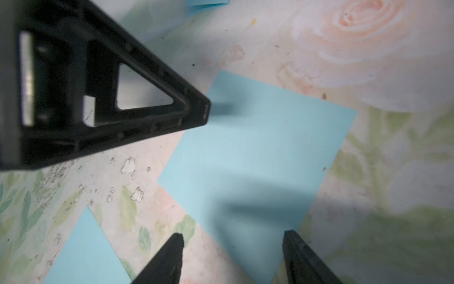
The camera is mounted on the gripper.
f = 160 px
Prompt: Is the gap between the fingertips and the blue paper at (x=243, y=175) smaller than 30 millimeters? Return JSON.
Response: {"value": false}

